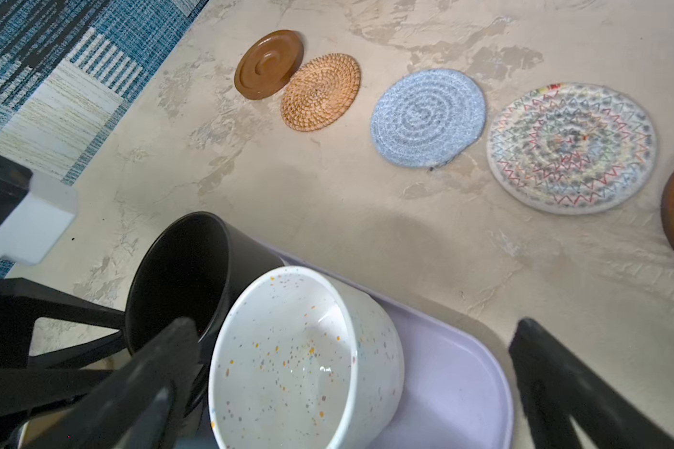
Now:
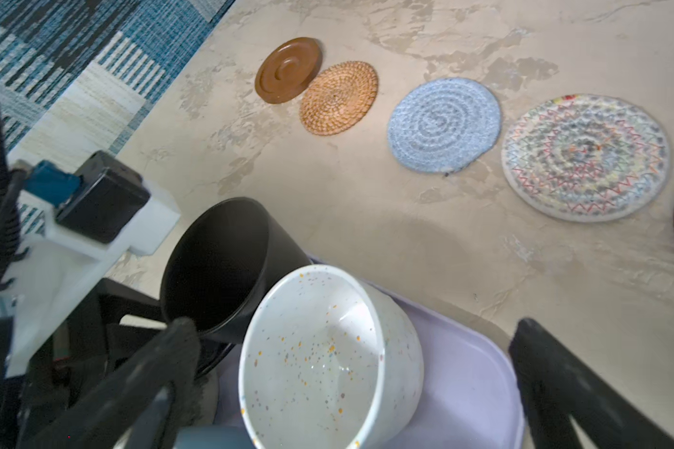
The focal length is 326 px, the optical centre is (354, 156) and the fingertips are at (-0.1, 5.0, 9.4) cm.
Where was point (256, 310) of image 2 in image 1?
[226, 317]
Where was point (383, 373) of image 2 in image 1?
[356, 375]
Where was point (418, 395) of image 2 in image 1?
[398, 396]
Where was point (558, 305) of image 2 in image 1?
[546, 301]
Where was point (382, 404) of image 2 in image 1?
[355, 407]
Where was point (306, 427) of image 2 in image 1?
[283, 435]
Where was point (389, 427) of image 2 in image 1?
[366, 429]
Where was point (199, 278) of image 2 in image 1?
[170, 284]
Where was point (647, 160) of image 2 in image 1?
[633, 149]
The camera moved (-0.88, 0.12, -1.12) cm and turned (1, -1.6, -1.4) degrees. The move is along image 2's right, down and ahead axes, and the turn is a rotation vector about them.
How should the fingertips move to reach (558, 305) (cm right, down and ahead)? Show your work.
Same point in image 1: (546, 301)
Lens distortion: small
Without the rotation = (546, 301) rotated by (-1, 1.6, 1.4) degrees = (556, 315)
Disparity in y = 315 - 305 = 10 px
Pixels from centre = 315 - 156 = 159 px
Depth = (focal length × move down - pixels from centre × move ahead) / disparity = (326 × 0.12 - 159 × (-1.12)) / 10 = (39.12 - (-178.08)) / 10 = 217.2 / 10 = 21.7 cm
Right of the camera ≈ 13.6 cm
Down from the camera ≈ 9.4 cm
Offset = (right, down, depth) - fingertips = (13.6, 9.4, 21.7) - (-0.1, 5.0, 9.4) = (13.7, 4.4, 12.3) cm
Would the fingertips close on that exact spot? no
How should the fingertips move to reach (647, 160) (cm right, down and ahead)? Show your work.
Same point in image 1: (633, 149)
Lens distortion: small
Without the rotation = (633, 149) rotated by (-1, 1.6, 1.4) degrees = (649, 162)
Disparity in x = 649 - 647 = 2 px, too small to triangulate
Depth ≈ 22.8 cm
Right of the camera = (x - centre x) × depth / focal length = (647 - 354) × 22.8 / 326 = 20.5 cm
Down from the camera = (y - centre y) × depth / focal length = (160 - 156) × 22.8 / 326 = 0.3 cm
Offset = (right, down, depth) - fingertips = (20.5, 0.3, 22.8) - (-0.1, 5.0, 9.4) = (20.6, -4.7, 13.4) cm
Would the fingertips close on that exact spot? no
